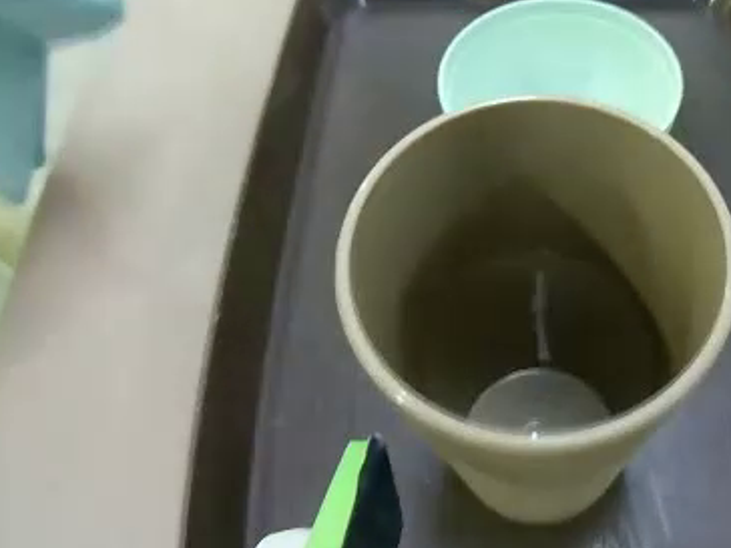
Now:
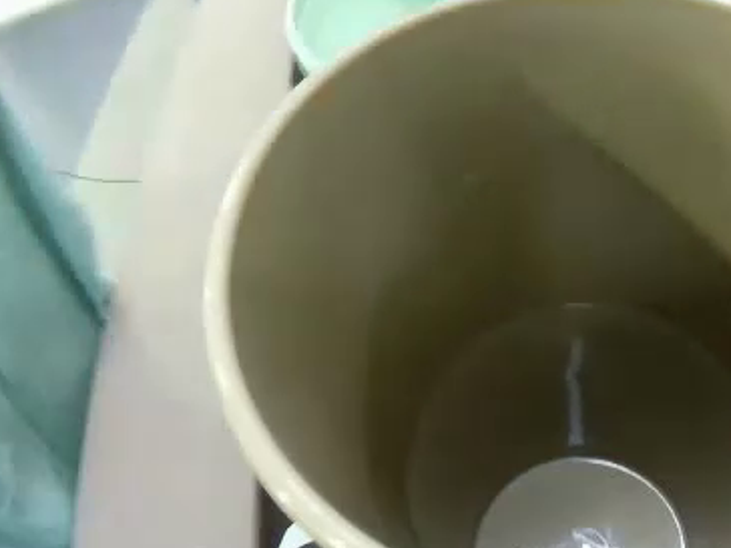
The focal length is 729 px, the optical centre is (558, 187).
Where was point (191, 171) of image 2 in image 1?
out of view
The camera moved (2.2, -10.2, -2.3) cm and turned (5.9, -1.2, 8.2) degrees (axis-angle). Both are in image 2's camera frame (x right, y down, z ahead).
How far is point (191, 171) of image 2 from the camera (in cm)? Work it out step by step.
Same point in image 1: out of view, so can't triangulate
Estimated depth ≈ 56.4 cm
